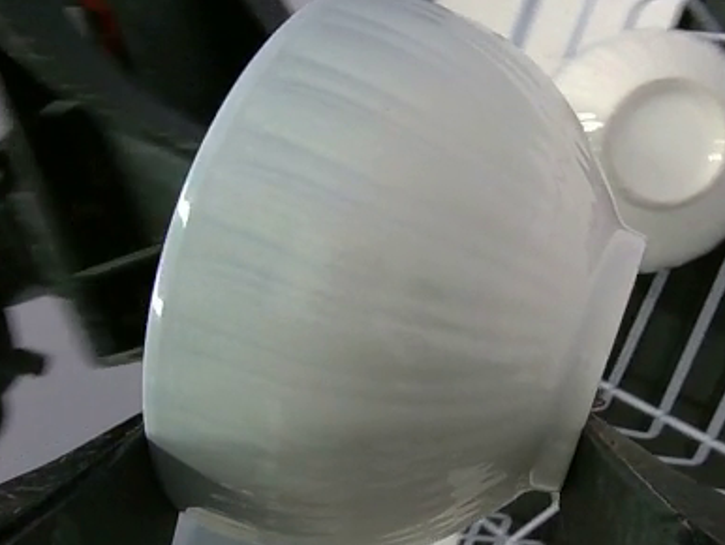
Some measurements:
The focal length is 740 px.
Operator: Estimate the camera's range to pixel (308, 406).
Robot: ~0.110 m.
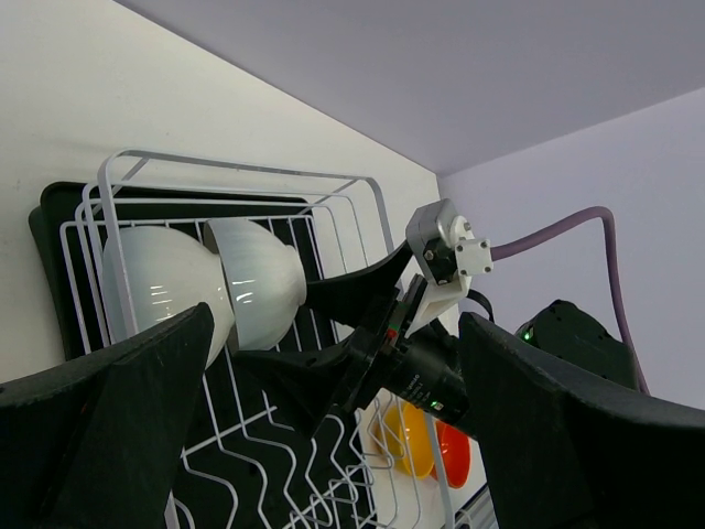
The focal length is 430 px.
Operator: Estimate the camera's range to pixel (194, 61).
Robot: ~0.501 m.
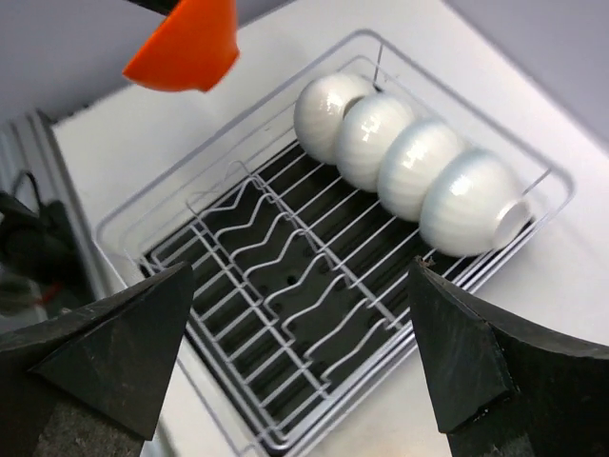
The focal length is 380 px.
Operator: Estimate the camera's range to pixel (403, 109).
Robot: ~0.409 m.
